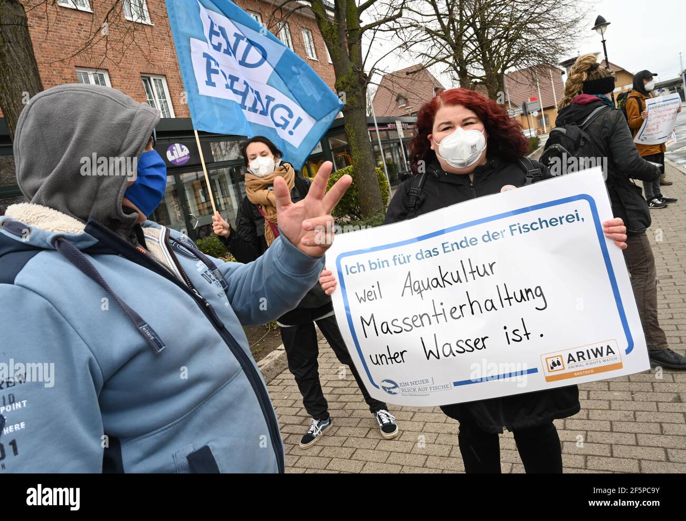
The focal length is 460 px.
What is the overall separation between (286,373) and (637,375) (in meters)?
3.32

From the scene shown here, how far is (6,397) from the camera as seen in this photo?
0.98 m

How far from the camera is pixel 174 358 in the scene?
48.8 inches

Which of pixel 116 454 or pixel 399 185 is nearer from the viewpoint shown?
pixel 116 454

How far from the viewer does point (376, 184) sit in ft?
29.8

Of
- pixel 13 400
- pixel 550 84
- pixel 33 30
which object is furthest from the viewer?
pixel 550 84

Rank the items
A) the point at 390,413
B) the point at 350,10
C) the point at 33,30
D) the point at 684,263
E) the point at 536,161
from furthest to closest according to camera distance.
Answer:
the point at 33,30, the point at 350,10, the point at 684,263, the point at 390,413, the point at 536,161

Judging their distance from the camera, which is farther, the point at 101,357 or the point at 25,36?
the point at 25,36

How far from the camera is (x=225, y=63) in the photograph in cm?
374

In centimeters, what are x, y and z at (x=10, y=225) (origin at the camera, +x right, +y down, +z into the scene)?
(-85, -9, 118)

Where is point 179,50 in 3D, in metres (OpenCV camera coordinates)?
(-1.27, -1.62, 3.56)

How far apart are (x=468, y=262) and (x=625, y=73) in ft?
287

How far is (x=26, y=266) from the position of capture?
109 centimetres

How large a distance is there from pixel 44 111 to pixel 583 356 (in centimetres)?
210

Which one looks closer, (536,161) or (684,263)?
(536,161)

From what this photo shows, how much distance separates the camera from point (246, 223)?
3.62 meters

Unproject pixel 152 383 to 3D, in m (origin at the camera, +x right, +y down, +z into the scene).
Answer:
(-0.49, 0.32, 1.20)

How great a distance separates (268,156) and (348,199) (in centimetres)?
644

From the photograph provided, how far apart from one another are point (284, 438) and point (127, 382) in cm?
284

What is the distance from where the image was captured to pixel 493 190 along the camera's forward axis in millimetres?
2223

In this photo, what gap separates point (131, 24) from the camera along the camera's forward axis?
1329 centimetres

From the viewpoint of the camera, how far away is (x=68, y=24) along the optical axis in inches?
487

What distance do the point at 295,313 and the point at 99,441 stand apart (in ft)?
7.73
